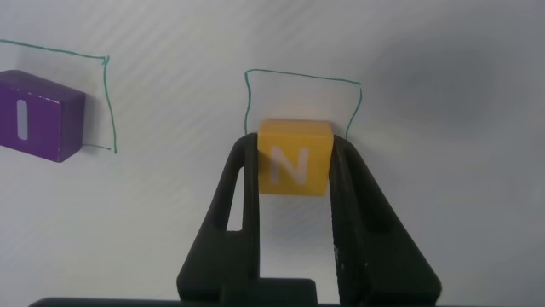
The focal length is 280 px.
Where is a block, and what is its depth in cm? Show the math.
Position in the image: (43, 107)
Opposite edges: (27, 152), (49, 81)
Size in the image = sqrt((49 - 27)^2 + (152 - 81)^2) = 74 px
Real size: about 3.1 cm
Distance = focal length * real size / size in the image = 280 * 3.1 / 74 = 11.7 cm
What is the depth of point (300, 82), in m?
0.117
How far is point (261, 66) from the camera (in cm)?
11.5
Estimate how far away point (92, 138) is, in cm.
12.9
